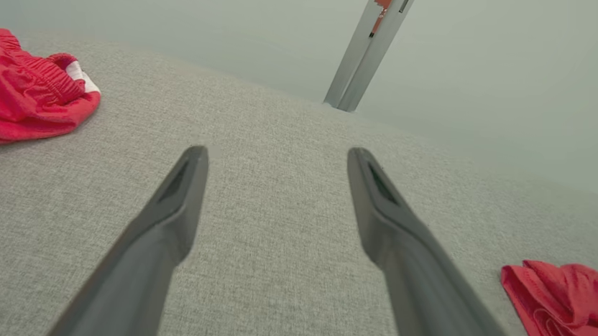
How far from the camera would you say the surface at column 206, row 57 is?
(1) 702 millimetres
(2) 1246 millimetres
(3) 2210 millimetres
1
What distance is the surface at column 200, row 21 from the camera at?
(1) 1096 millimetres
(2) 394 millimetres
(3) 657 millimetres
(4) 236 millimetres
3
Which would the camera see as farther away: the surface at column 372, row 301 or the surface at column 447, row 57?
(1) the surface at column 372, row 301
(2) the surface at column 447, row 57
2
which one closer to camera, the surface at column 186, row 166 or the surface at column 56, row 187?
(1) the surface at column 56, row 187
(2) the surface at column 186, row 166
2
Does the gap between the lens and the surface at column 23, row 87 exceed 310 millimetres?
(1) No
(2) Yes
1
